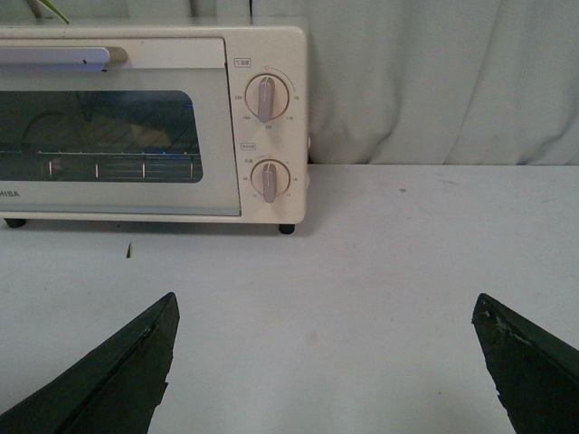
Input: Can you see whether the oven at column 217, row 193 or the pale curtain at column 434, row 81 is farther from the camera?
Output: pale curtain
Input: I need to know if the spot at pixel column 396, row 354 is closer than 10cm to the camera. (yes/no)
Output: no
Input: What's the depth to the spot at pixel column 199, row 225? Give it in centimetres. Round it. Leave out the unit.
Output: 40
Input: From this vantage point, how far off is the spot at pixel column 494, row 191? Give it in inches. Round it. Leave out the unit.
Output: 19
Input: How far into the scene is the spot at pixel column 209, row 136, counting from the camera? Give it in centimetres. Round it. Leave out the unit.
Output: 32
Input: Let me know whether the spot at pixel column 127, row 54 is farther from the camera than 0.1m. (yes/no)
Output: yes
